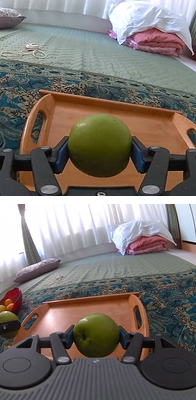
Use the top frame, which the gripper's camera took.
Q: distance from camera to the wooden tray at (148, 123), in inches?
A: 15.6 in
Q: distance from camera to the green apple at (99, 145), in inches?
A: 4.6 in
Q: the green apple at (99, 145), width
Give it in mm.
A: 46 mm
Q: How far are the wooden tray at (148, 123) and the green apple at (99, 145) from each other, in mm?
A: 304 mm
